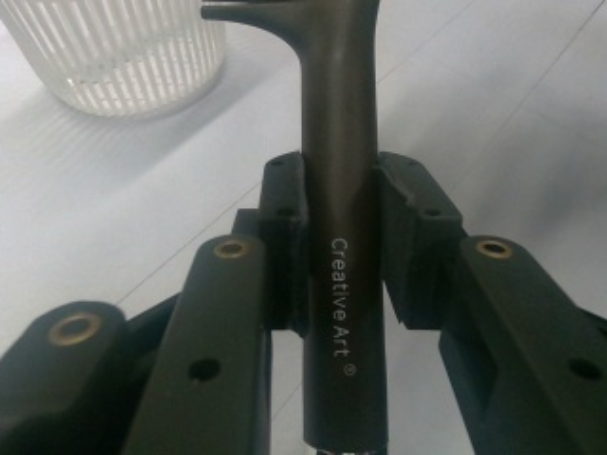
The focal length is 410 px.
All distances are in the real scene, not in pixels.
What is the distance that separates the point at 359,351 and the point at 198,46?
0.765 ft

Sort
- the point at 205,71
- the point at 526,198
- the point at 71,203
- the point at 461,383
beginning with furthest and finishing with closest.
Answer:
the point at 205,71, the point at 526,198, the point at 71,203, the point at 461,383

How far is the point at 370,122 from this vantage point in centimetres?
9.3

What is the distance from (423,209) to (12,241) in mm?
224

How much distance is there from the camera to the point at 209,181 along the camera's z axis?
0.247m

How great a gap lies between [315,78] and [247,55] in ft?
0.799

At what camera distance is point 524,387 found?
0.053 m

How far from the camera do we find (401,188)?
85 mm

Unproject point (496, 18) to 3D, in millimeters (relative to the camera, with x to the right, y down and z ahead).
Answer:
(173, -189, 364)

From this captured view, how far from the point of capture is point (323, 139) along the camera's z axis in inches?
3.55

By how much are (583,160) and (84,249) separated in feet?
1.039

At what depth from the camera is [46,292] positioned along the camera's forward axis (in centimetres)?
20.4

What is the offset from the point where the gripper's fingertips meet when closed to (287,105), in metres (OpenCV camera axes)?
(-0.018, -0.080, 0.178)

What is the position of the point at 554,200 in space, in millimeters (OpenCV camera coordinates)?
(159, -17, 254)

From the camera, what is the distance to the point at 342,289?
90mm

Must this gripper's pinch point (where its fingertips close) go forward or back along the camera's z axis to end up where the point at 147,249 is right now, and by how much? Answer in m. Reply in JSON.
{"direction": "forward", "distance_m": 0.113}

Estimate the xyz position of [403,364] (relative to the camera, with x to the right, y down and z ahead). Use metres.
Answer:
(0.047, 0.065, 0.194)

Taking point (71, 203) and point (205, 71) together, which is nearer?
point (71, 203)

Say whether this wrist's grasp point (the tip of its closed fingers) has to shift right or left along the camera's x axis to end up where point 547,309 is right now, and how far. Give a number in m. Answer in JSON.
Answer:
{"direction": "right", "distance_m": 0.030}

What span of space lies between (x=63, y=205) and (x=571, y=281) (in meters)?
0.286

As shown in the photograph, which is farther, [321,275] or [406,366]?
[406,366]

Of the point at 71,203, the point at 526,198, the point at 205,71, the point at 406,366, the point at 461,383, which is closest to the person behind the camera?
the point at 461,383

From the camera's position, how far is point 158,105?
0.264 metres

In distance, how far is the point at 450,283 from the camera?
0.259 ft

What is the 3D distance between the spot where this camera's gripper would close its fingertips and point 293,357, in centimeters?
10.9

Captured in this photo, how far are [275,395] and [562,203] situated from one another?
0.683 feet

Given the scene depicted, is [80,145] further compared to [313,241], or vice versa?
[80,145]
